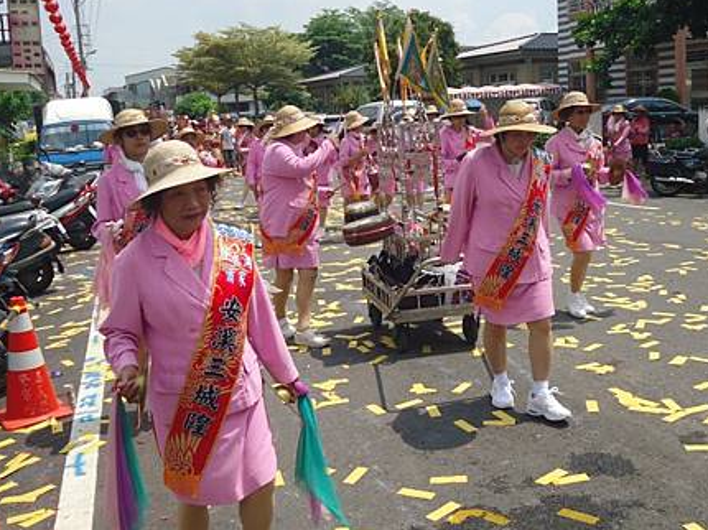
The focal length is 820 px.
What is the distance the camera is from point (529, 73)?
4106 centimetres

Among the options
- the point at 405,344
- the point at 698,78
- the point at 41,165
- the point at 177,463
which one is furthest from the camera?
the point at 698,78

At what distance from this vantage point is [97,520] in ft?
12.6

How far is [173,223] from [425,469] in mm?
2042

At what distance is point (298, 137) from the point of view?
6.29m

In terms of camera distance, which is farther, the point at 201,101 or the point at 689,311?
the point at 201,101

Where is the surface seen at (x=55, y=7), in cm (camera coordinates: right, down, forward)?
(-675, -582, 1846)

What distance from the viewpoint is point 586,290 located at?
25.6 feet

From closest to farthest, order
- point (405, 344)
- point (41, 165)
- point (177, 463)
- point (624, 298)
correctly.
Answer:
point (177, 463), point (405, 344), point (624, 298), point (41, 165)

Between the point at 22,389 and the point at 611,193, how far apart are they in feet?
44.1

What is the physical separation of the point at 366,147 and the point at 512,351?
13.0ft

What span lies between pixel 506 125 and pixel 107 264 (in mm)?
2618

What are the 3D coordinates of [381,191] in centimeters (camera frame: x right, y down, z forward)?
(23, -62, 688)

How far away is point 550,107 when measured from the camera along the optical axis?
94.7 feet

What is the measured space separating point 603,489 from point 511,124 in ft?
6.76

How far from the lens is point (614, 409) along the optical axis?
482cm

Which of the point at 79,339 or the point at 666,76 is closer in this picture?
the point at 79,339

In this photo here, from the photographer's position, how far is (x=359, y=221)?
6.61 meters

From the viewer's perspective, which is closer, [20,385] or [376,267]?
[20,385]

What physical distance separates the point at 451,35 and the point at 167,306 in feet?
136

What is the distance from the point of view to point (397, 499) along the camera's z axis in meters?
3.88

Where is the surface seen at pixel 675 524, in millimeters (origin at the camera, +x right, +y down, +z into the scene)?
(1378, 1109, 3503)

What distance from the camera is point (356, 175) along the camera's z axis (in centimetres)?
1154
